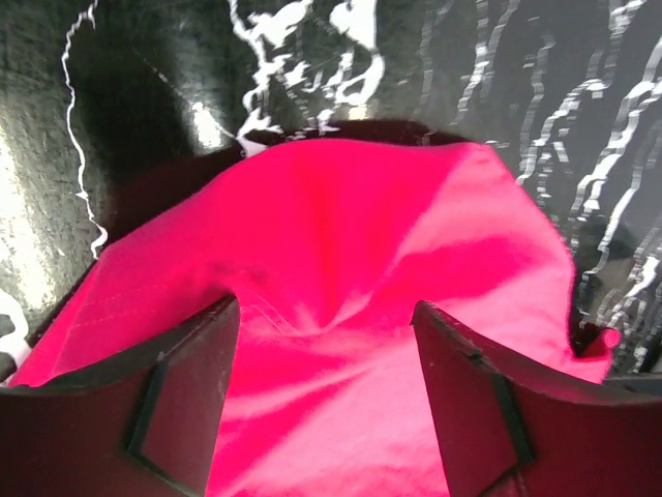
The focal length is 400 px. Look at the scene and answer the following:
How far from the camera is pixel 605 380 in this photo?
1.252 ft

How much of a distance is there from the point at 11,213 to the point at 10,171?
14 millimetres

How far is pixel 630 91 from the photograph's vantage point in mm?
228

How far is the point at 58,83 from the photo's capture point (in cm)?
11.6

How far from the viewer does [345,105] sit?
0.16 meters

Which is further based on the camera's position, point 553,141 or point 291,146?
point 553,141

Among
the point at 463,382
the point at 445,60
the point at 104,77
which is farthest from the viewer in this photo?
the point at 445,60

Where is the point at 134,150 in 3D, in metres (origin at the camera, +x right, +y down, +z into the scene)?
(-0.066, -0.034, 0.133)

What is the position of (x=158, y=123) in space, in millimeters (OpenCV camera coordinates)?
(-58, -43, 133)

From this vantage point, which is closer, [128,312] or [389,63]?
[128,312]

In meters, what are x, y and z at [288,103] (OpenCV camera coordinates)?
(-0.016, -0.055, 0.148)

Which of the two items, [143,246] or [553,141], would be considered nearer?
[143,246]

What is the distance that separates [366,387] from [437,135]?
5.77 inches

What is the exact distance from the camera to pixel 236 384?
18.5 centimetres

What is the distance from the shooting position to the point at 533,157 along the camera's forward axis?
0.716 feet

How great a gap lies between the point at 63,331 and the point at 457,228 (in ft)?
0.58

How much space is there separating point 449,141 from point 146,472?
17.2cm

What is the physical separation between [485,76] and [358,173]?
3.16 inches

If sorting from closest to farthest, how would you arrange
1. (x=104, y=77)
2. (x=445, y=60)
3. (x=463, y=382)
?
(x=463, y=382), (x=104, y=77), (x=445, y=60)

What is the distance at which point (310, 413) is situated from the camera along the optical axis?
215mm

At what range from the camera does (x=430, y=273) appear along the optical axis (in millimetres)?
211

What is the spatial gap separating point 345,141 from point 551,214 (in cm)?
16.3

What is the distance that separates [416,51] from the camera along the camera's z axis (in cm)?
16.0
